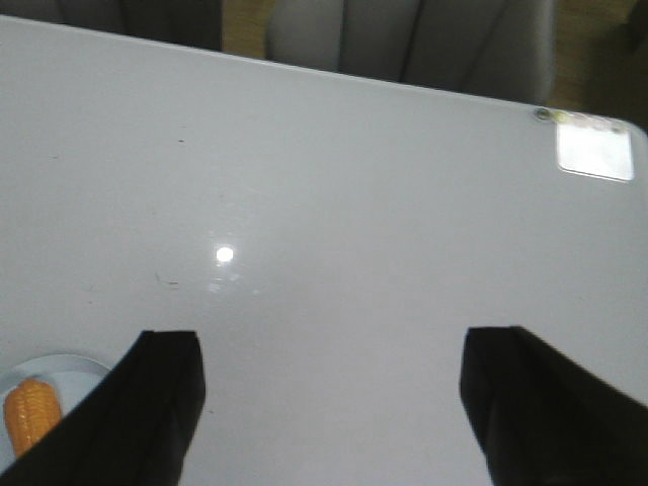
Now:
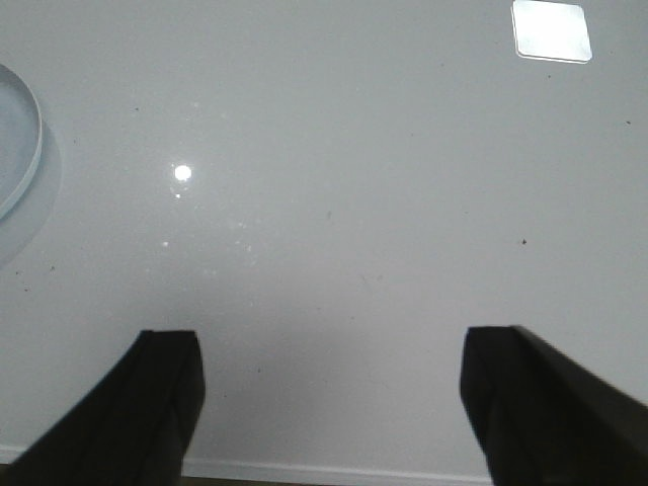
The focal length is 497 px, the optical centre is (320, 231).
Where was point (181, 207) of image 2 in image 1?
out of view
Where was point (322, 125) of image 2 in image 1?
[357, 445]
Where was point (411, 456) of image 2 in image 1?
out of view
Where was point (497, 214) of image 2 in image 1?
out of view
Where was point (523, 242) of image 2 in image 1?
out of view
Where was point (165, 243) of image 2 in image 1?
out of view
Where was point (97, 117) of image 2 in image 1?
hidden
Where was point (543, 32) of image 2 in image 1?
hidden
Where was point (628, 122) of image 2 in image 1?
hidden
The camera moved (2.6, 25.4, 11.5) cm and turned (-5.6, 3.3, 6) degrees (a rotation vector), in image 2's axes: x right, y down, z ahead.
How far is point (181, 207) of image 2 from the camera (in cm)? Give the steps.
Match in image 1: out of view, so can't triangulate
Depth: about 37.8 cm
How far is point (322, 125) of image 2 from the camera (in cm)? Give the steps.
Match in image 1: (357, 445)
Lens distortion: small
With the camera's turn undone = (357, 445) rotated by (5.6, -3.3, -6) degrees = (346, 386)
Disparity in y = 386 - 125 = 261 px
Pixels from centre = 386 - 231 = 155 px
Depth = (focal length * move down - pixels from centre * move ahead) / disparity = (497 * 25.4 - 155 * 11.5) / 261 = (12623.8 - 1782.5) / 261 = 10841.3 / 261 = 41.5 cm
